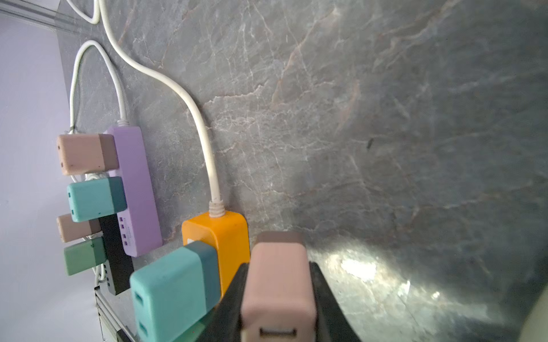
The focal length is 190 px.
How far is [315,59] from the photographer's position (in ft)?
0.371

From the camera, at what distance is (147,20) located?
220 mm

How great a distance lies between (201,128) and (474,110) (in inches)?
6.80

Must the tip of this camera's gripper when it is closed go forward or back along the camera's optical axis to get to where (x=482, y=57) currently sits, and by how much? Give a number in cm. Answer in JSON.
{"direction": "back", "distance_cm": 1.9}

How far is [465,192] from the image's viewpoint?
0.269ft

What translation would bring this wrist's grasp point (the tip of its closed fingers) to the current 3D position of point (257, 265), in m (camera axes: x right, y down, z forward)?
(-0.007, -0.012, -0.015)

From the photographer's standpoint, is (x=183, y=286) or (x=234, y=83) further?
(x=234, y=83)

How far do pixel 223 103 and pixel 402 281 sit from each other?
0.164m

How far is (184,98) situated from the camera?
18.3cm

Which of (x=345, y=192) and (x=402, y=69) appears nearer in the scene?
(x=402, y=69)

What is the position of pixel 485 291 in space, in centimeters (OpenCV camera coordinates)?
(8.9, 5.1, 8.2)

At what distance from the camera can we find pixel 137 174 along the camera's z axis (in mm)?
252

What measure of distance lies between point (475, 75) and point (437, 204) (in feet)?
0.172

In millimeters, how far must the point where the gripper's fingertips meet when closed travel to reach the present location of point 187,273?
60

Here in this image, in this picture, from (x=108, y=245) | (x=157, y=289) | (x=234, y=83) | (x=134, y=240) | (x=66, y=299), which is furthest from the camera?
(x=66, y=299)

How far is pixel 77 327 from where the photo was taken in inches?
22.70

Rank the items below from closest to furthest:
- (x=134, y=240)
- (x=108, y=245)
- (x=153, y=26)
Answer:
(x=153, y=26) < (x=134, y=240) < (x=108, y=245)

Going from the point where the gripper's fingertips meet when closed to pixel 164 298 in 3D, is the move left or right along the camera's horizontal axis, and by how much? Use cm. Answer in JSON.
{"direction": "left", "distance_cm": 6.2}

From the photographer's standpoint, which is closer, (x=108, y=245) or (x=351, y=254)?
(x=351, y=254)

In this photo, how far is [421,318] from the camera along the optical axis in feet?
0.318

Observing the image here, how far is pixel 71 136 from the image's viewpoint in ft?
0.684

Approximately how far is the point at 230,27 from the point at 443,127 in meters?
0.152

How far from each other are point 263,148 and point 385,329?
12.6 cm

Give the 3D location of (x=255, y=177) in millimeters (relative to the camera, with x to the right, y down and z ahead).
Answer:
(-16, 9, 151)

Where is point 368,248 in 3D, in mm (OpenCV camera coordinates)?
(51, 44, 108)

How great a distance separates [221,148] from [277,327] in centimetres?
13.3

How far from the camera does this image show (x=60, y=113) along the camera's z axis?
531 millimetres
